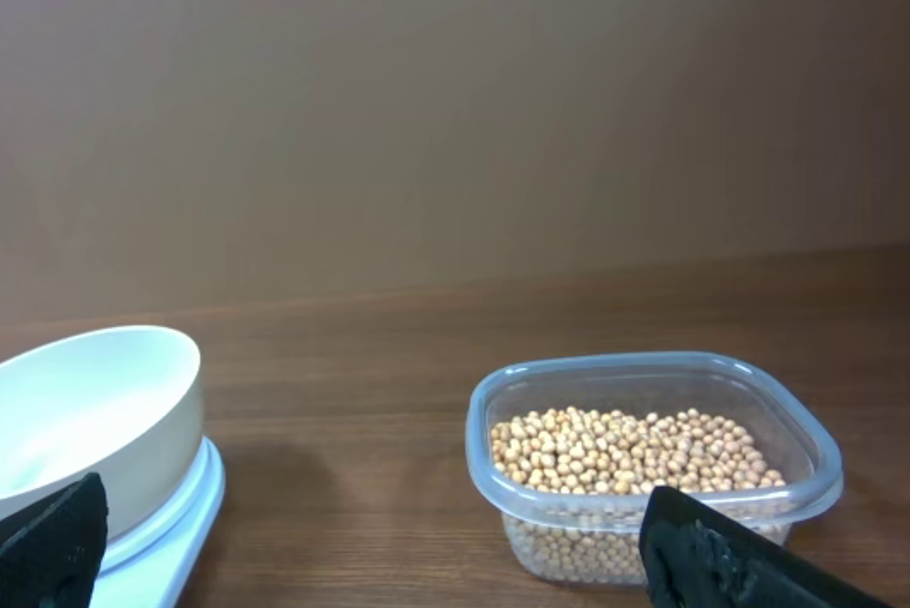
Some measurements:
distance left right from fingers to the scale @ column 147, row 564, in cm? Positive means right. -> -12.5
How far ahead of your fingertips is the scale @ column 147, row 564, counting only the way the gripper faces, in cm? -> 14.2
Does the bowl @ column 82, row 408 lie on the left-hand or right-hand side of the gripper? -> left
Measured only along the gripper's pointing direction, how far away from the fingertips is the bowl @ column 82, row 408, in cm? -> 25.1
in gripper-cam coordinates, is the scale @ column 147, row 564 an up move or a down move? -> down
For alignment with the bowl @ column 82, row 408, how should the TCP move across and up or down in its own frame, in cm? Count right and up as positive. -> (-20.8, -15.5)
